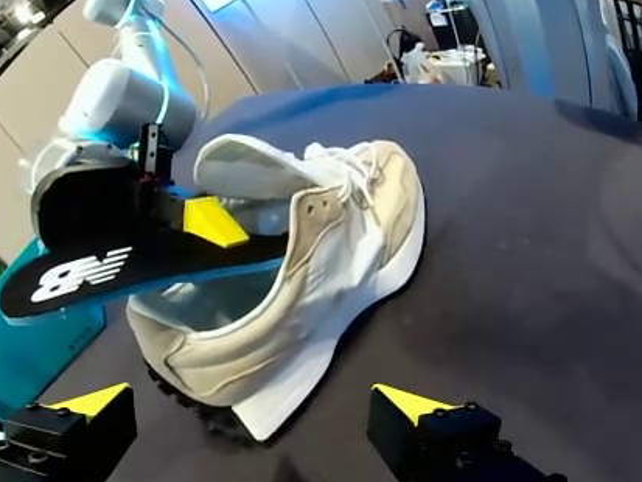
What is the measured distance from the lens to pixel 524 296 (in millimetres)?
199

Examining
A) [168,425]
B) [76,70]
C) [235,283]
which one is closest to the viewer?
[235,283]

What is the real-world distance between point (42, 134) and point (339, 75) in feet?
7.608

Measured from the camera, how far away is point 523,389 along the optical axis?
0.157 meters

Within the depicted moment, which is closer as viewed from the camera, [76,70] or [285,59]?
[76,70]

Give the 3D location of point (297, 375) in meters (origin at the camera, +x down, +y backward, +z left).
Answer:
(0.083, -0.192, 0.012)

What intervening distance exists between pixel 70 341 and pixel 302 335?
39.4 cm

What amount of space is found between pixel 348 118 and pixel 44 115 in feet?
7.406

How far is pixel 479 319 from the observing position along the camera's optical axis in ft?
0.667

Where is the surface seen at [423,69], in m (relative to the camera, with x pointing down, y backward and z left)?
(-1.212, -2.044, -0.782)

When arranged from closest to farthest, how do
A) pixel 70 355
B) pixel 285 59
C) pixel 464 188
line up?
pixel 464 188
pixel 70 355
pixel 285 59

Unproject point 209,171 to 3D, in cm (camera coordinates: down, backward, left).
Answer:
(-4.3, -18.8, 6.6)

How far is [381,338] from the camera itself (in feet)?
0.741

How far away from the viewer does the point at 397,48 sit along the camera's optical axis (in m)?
2.466

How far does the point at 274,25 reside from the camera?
2008mm

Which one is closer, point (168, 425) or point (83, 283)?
point (83, 283)

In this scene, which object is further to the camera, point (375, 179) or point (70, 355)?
point (70, 355)

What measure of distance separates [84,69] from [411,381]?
2.423 meters

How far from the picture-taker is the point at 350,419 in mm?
190

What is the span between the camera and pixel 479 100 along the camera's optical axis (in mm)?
403

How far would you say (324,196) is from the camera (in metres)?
0.186

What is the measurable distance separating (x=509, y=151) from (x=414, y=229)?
0.586 feet

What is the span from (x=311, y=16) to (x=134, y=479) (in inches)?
108.12
